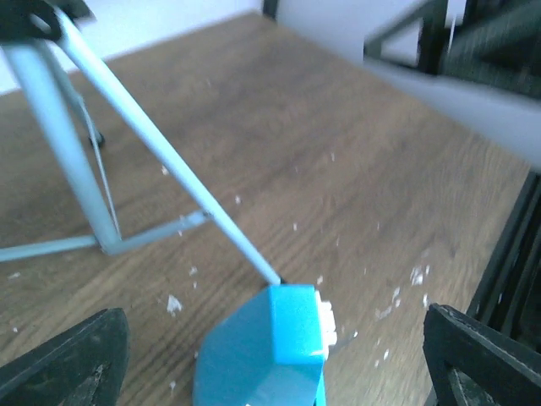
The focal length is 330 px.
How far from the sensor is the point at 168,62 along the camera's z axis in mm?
624

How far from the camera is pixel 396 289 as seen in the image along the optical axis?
1.321 ft

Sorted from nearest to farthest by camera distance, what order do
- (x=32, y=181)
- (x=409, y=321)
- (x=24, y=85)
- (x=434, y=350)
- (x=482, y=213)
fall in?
(x=434, y=350) → (x=24, y=85) → (x=409, y=321) → (x=32, y=181) → (x=482, y=213)

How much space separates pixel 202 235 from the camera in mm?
408

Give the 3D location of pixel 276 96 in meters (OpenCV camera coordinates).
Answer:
(0.005, -0.202, 0.610)

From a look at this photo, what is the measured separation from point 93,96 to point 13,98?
11.1cm

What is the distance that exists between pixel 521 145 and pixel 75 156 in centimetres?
75.1

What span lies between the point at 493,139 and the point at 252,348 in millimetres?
704

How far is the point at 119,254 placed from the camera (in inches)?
14.77

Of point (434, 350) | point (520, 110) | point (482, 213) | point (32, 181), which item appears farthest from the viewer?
point (520, 110)

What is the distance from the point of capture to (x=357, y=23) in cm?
72.9

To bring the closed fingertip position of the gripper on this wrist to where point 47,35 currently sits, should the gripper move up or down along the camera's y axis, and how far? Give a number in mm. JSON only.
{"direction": "up", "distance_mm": 121}

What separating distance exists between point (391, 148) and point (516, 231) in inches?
8.90

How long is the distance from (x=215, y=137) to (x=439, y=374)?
476 millimetres

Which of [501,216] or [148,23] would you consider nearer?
[501,216]

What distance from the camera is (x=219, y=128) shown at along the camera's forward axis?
53.2 centimetres

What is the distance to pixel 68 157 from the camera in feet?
0.783

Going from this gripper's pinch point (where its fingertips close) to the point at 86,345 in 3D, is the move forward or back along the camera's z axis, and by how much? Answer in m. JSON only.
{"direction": "back", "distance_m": 0.021}

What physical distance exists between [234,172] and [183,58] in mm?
308

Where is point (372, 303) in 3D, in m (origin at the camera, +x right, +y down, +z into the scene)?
(0.115, 0.114, 0.387)

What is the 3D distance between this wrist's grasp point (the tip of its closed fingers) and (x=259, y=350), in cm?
7.8

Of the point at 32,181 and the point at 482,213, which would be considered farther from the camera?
the point at 482,213

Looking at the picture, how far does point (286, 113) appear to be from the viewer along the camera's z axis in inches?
22.90

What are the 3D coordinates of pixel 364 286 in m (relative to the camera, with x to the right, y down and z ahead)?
(0.110, 0.097, 0.399)

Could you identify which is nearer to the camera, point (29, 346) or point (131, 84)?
point (29, 346)

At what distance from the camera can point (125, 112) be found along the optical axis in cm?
19.8

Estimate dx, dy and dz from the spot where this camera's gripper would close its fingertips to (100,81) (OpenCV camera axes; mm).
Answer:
(-97, -104, 88)
